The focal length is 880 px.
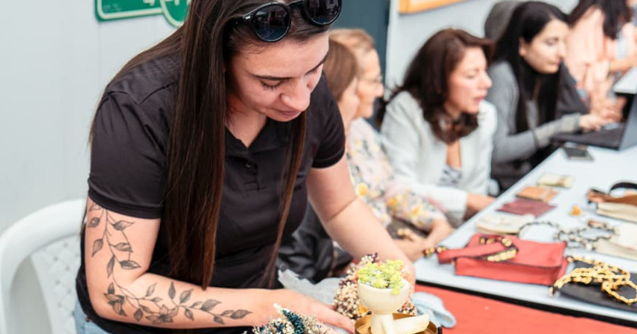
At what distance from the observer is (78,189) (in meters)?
2.66

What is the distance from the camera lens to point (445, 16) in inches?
206

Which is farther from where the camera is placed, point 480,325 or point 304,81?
point 480,325

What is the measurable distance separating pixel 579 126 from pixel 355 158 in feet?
5.33

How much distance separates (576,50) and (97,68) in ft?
11.6

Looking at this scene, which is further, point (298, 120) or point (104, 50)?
point (104, 50)

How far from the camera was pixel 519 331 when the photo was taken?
2.00 meters

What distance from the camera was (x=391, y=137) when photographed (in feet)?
11.4

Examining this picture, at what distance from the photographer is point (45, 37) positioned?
7.94 ft

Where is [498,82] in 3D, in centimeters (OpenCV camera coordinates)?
(85, -40, 418)

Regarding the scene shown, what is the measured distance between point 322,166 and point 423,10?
313cm

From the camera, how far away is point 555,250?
239 cm

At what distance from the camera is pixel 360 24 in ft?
13.9

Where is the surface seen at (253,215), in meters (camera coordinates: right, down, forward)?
(-0.12, 0.09, 1.66)

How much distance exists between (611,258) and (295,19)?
1.45 m

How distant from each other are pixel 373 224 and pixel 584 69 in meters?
3.72

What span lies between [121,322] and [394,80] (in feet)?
8.31

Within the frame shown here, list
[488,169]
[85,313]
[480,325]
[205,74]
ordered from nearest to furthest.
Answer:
[205,74] < [85,313] < [480,325] < [488,169]

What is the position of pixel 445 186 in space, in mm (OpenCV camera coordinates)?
(514, 77, 3569)

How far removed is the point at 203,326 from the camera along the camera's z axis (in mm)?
1567

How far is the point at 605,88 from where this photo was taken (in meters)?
5.42

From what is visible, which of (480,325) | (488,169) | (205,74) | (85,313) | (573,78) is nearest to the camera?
(205,74)

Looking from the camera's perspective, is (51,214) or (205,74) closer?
(205,74)
